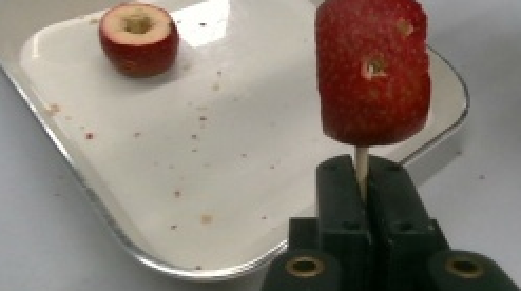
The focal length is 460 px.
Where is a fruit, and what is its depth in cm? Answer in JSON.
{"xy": [138, 26], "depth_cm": 18.0}
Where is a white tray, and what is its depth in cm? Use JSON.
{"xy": [193, 146], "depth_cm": 16.6}
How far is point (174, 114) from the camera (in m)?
0.17
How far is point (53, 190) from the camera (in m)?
0.15
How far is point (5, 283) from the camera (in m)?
0.13
